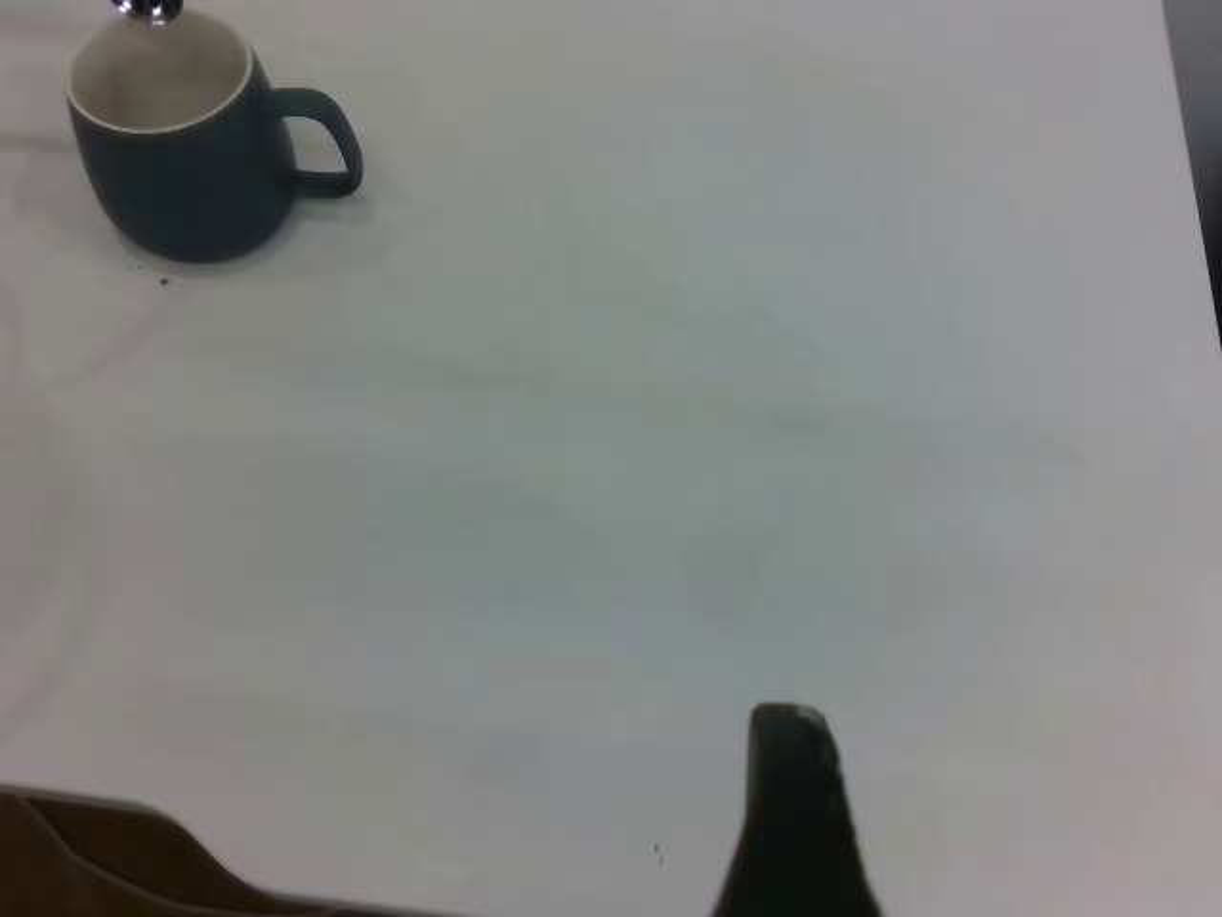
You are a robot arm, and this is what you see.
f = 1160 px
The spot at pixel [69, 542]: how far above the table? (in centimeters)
0.0 centimetres.
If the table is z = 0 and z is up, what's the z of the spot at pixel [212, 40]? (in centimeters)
9.4 centimetres.
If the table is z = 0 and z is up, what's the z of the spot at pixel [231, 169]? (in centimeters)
6.0 centimetres.
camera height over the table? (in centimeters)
46.9 centimetres.
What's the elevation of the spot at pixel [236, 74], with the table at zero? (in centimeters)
8.6 centimetres.
